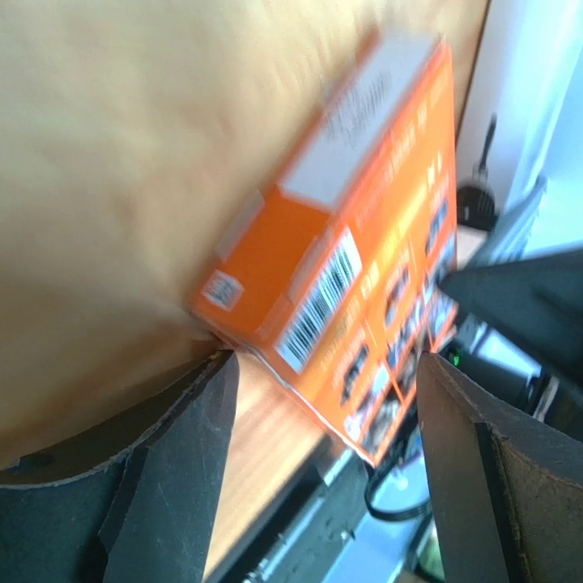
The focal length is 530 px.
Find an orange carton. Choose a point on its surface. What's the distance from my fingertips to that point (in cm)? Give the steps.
Where the fingertips would meet: pixel (324, 363), depth ≈ 14.9 cm
Orange carton: pixel (304, 290), depth ≈ 12.5 cm
Forward = object depth - fingertip depth = 12.5 - 14.9 = -2.4 cm
Right of the fingertips ≈ -0.5 cm
Down from the fingertips ≈ -2.0 cm
Straight-line distance = √(forward² + right² + down²) = √((-2.4)² + (-0.5)² + (-2.0)²) = 3.2 cm
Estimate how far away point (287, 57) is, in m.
0.124
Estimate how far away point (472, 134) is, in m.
0.246
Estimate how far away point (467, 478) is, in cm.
9.5
